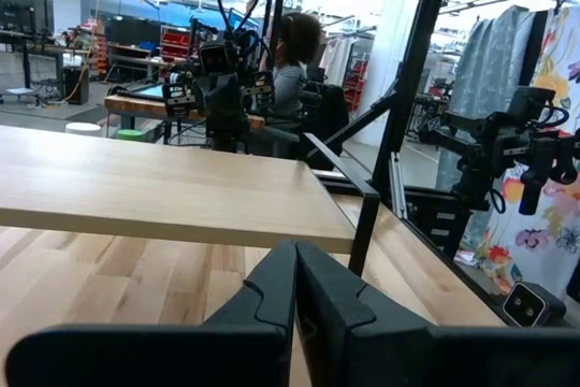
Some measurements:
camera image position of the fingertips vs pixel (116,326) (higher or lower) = higher
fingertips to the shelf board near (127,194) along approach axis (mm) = 135
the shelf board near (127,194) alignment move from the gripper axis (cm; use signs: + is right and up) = [-11, -3]
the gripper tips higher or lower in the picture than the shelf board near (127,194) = lower
